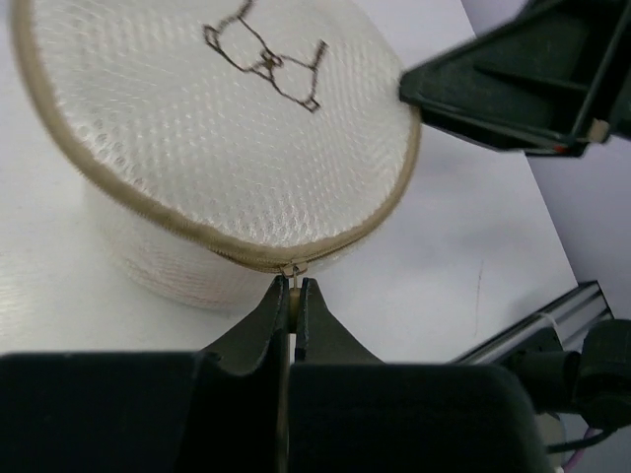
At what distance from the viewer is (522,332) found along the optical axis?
0.46 m

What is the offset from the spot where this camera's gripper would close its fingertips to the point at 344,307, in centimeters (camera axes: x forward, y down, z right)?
(19.9, 4.4, 3.3)

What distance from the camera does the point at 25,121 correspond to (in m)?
0.26

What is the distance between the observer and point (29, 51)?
115mm

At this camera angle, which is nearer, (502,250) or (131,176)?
(131,176)

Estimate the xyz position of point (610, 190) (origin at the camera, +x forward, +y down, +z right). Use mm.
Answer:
(577, -73, 449)

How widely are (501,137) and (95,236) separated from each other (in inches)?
10.47

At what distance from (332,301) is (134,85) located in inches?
9.96

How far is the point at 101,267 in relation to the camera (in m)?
0.26

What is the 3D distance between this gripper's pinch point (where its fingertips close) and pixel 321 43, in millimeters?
108

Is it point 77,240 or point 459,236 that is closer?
point 77,240

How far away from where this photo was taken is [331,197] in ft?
0.51

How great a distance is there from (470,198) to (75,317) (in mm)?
453

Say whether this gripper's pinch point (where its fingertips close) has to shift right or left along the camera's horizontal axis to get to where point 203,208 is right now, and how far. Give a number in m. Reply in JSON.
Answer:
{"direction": "left", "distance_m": 0.031}

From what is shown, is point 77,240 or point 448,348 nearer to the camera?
point 77,240

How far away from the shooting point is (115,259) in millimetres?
259

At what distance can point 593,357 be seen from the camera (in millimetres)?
346

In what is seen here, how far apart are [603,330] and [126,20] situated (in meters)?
0.44

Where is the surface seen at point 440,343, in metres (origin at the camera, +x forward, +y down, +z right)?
(0.399, 0.108, 0.131)

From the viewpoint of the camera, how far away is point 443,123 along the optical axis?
0.22 meters

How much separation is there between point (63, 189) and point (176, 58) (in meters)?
0.17

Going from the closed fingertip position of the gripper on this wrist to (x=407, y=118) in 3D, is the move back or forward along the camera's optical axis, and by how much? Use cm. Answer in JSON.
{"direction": "forward", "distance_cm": 3.9}

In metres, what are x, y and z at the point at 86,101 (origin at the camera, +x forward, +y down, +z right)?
(0.118, -0.042, -0.070)

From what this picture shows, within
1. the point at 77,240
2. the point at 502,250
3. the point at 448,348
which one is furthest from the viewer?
the point at 502,250

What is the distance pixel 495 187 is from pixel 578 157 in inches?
14.79

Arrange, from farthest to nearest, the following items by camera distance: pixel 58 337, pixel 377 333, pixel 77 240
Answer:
pixel 377 333
pixel 77 240
pixel 58 337

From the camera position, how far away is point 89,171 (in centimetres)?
11.5
